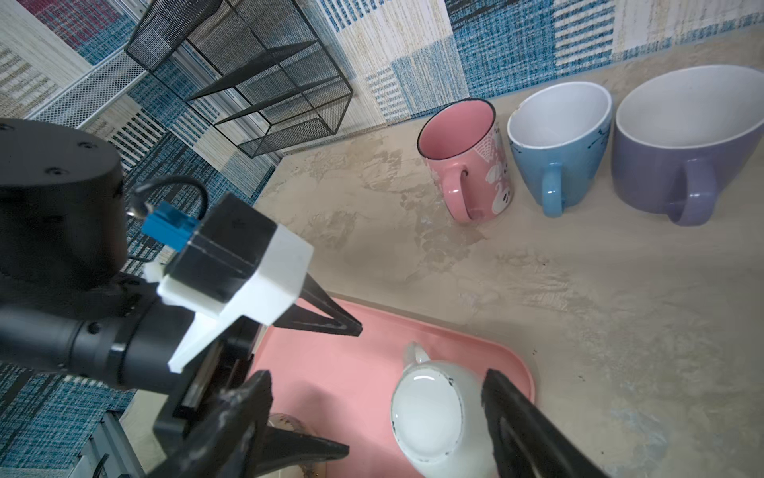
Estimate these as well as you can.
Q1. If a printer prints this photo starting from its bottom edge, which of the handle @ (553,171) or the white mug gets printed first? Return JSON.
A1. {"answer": "the white mug"}

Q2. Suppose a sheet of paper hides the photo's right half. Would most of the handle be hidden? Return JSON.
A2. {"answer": "yes"}

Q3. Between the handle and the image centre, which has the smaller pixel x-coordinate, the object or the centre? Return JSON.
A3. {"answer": "the centre"}

